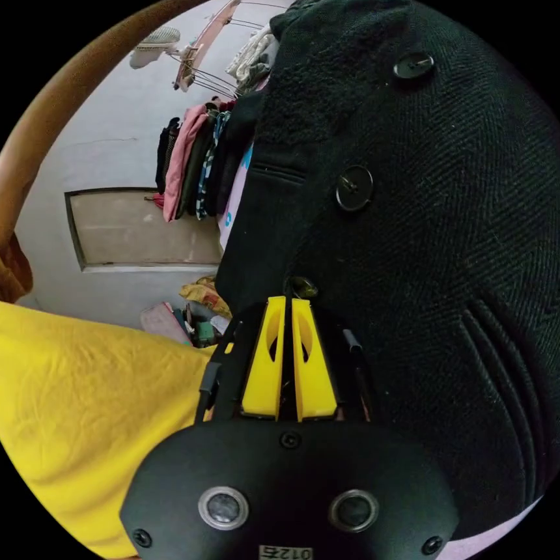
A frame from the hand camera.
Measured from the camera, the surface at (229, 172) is 56.8 cm away.
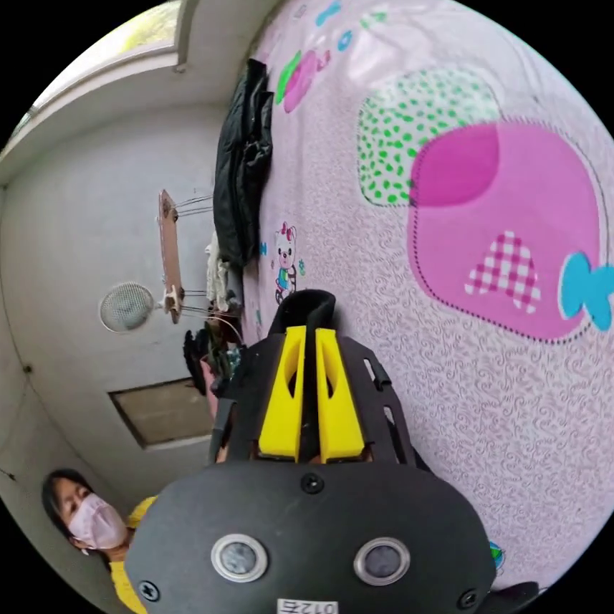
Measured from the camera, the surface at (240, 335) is 105.8 cm away.
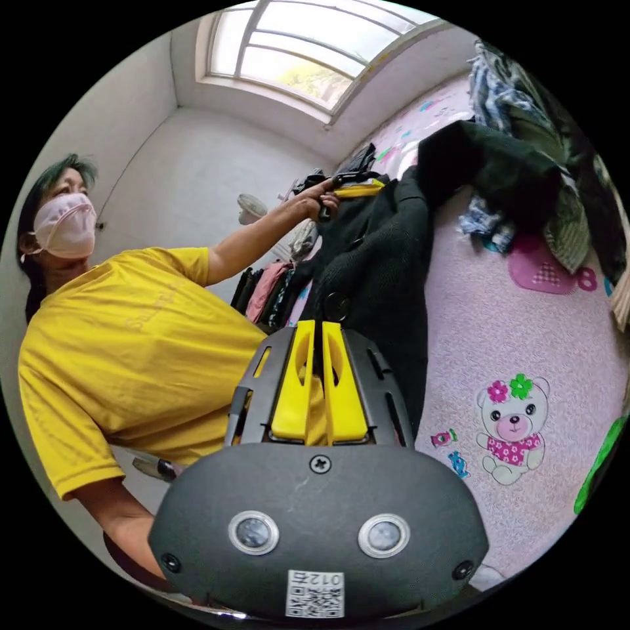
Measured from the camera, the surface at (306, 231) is 133.7 cm away.
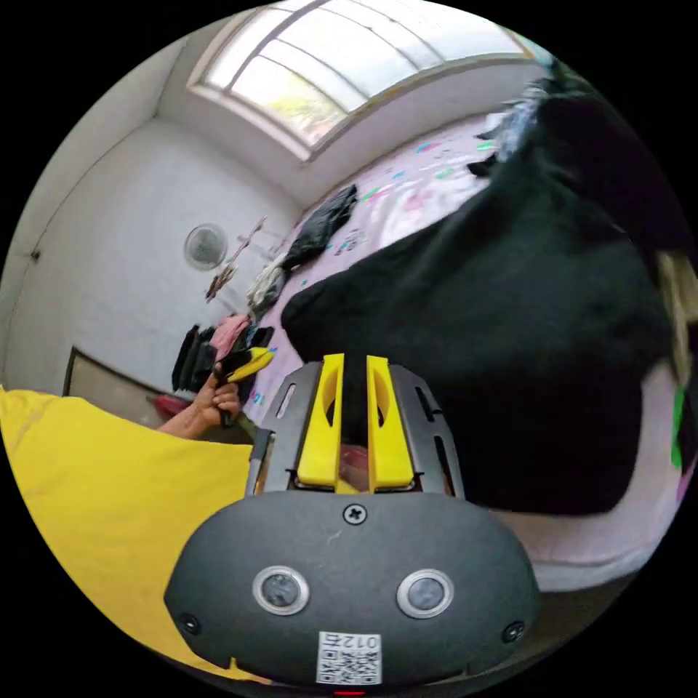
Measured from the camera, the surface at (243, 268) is 169.8 cm away.
